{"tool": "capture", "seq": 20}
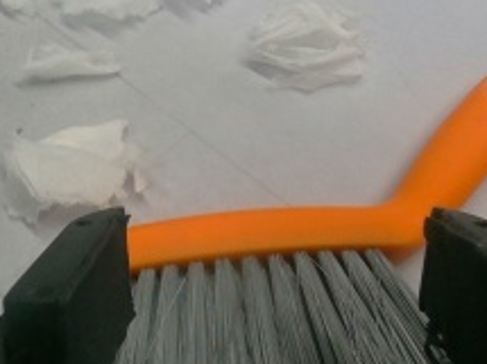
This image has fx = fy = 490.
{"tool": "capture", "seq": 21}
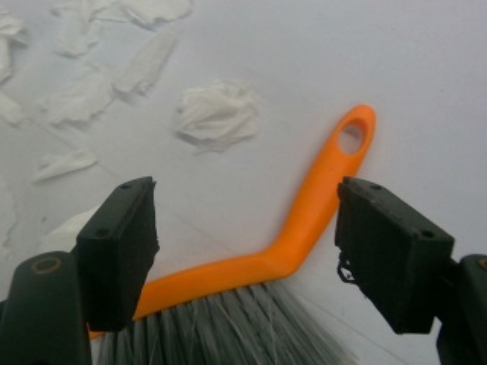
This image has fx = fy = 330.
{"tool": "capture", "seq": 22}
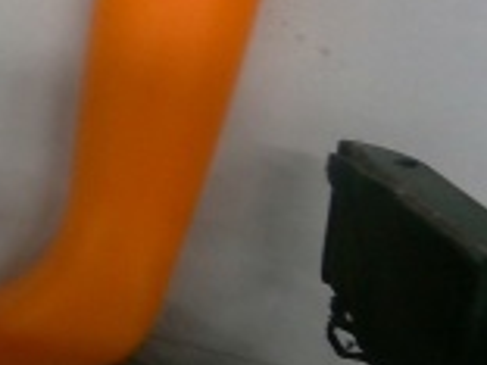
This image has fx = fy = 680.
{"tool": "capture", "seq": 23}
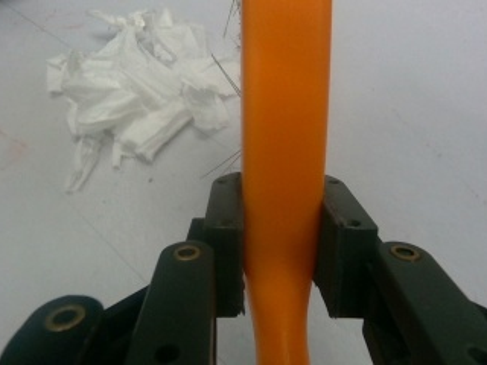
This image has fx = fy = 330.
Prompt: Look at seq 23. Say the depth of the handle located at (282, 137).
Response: 8.2 cm

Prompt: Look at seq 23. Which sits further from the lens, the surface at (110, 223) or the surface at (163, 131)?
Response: The surface at (163, 131)

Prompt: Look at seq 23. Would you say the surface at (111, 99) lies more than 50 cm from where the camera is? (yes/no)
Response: No

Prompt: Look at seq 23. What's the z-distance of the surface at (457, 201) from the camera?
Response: 17.7 cm

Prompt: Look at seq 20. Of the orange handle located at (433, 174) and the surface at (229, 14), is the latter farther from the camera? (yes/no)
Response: Yes

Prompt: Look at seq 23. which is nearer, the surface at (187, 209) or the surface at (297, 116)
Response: The surface at (297, 116)

